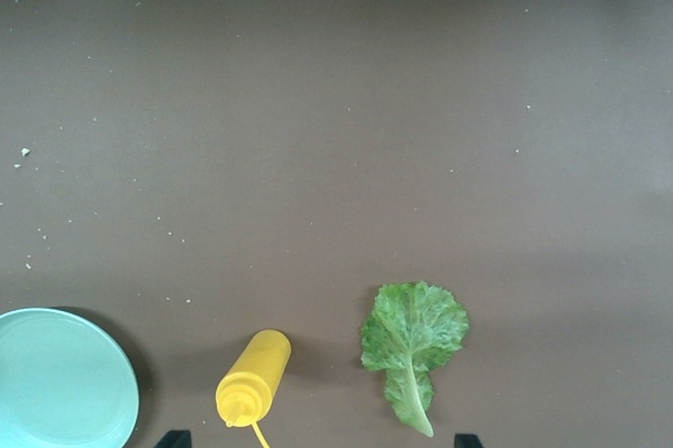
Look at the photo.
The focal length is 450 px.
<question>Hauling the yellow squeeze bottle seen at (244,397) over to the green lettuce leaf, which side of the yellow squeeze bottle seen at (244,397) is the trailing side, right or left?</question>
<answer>left</answer>
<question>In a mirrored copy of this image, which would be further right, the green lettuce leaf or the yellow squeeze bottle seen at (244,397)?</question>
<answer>the yellow squeeze bottle</answer>
